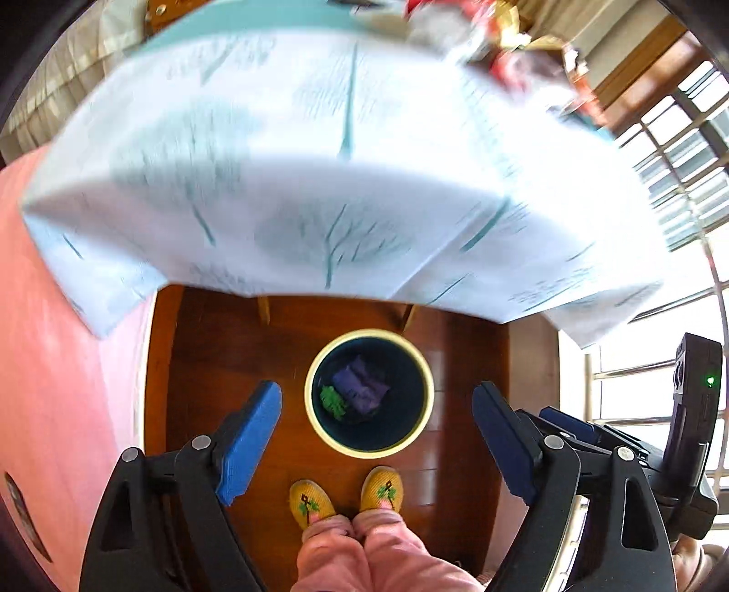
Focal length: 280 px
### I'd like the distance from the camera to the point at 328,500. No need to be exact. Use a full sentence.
The depth of the point at 328,500 is 605 millimetres.

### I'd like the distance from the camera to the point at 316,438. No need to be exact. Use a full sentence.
The depth of the point at 316,438 is 679 millimetres.

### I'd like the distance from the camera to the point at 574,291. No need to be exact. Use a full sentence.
The depth of the point at 574,291 is 254 millimetres.

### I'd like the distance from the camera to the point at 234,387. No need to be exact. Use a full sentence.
The depth of the point at 234,387 is 658 millimetres.

